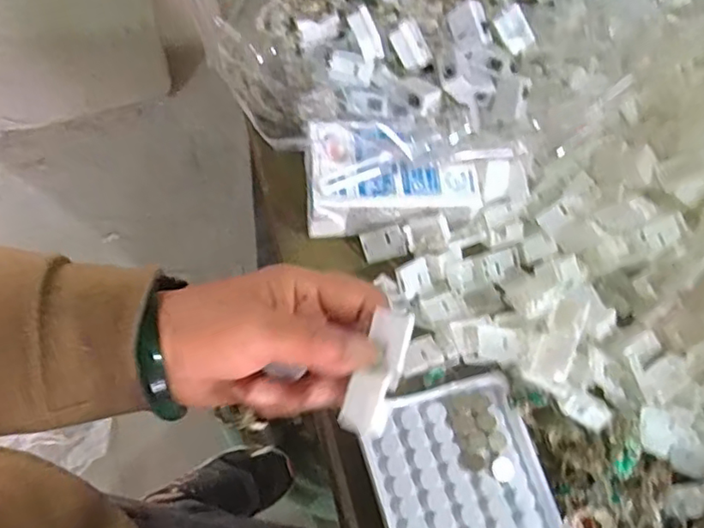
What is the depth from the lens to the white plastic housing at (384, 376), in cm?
26.6
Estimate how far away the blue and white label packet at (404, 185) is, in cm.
38.6
